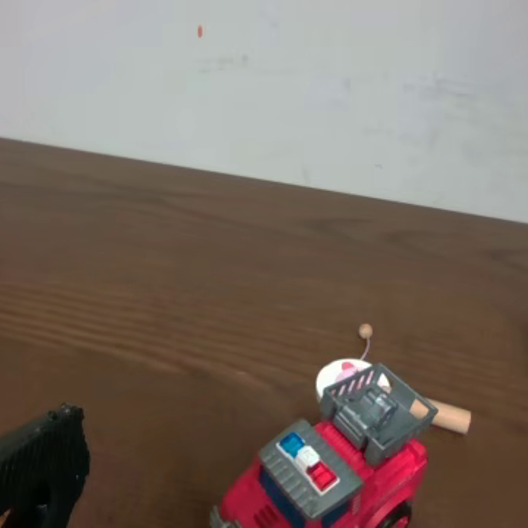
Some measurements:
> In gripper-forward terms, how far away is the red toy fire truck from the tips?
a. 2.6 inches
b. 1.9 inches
a.
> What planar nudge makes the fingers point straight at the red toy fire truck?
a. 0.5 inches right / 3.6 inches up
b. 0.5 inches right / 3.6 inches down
b.
